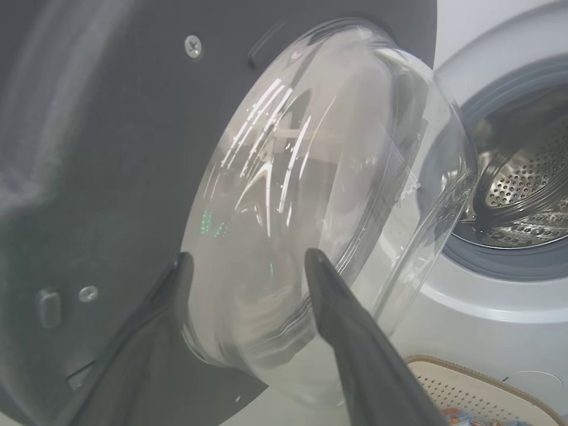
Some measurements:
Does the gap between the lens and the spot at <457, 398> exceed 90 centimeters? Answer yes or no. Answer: no
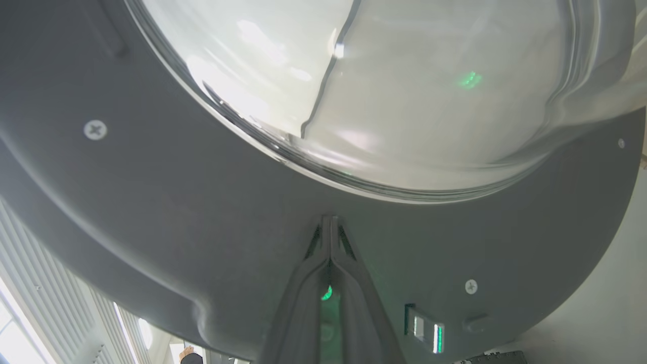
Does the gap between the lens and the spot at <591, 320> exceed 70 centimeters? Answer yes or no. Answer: no
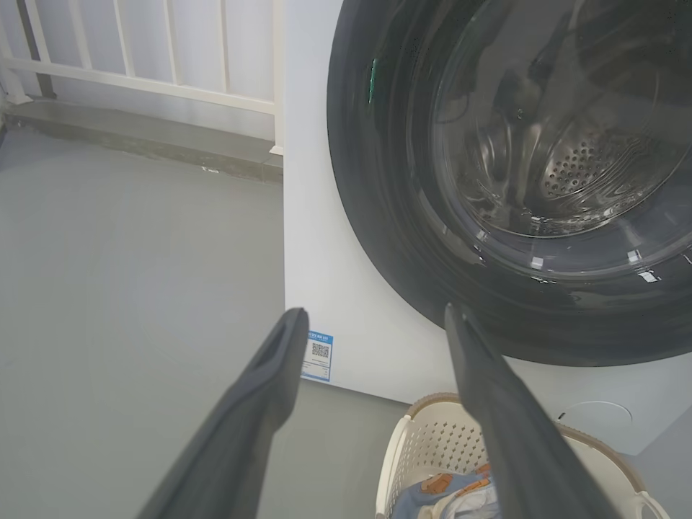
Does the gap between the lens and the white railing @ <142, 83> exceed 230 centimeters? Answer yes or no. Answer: no
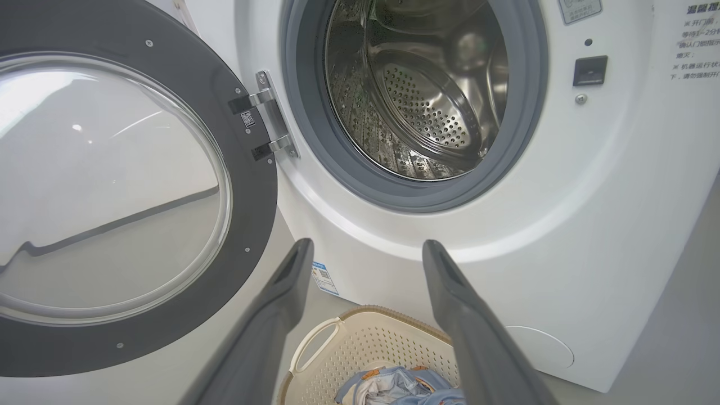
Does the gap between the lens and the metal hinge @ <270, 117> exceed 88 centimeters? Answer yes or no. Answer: no
